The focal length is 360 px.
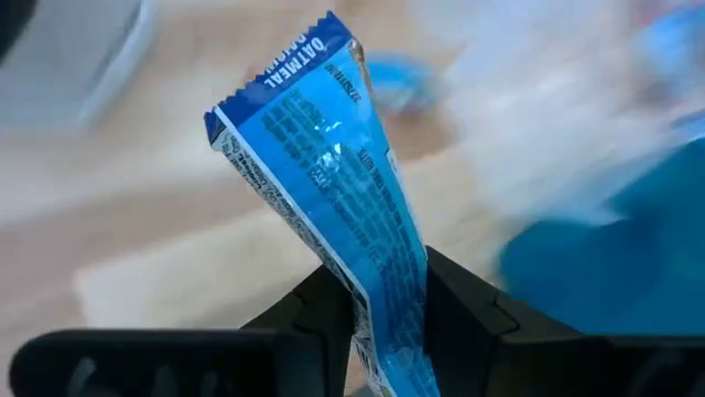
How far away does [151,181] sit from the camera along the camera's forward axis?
0.684 feet

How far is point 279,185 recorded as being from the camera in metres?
0.066

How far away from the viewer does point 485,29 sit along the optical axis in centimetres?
29.8

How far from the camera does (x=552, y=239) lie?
0.995 feet

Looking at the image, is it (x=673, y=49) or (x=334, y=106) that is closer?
(x=334, y=106)

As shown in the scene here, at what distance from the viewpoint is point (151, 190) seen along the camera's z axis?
0.683 feet

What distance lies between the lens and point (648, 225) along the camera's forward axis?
32.5 centimetres

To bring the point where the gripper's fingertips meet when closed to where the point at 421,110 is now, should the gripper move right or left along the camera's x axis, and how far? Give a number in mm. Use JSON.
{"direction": "right", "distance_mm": 40}

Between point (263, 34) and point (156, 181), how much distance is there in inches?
4.68

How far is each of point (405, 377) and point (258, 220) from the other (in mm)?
156

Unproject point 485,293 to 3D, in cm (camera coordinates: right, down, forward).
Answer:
(2.7, 1.9, 7.3)

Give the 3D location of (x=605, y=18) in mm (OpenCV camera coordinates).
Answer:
(251, -185, 354)

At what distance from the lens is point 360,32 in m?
0.260

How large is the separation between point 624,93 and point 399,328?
1.285 feet

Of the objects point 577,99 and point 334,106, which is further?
point 577,99

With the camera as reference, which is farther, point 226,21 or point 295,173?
point 226,21

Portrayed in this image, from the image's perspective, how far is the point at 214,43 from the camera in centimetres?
22.9

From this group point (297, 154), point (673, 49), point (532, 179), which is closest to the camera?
point (297, 154)

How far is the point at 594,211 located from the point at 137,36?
0.378m

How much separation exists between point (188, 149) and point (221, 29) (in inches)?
3.27

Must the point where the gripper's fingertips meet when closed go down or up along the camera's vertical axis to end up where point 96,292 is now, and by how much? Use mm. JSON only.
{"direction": "down", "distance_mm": 31}

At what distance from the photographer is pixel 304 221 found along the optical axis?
69 millimetres

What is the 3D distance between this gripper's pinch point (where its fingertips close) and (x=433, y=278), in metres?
0.025

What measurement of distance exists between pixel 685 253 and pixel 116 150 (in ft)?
1.460

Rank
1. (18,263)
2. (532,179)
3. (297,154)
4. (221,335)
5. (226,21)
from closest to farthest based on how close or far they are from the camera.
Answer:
(221,335), (297,154), (18,263), (226,21), (532,179)

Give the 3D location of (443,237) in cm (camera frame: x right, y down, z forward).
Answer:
(6.5, 2.6, 26.3)

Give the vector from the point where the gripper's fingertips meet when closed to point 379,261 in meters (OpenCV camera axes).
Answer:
(-0.005, -0.006, -0.031)
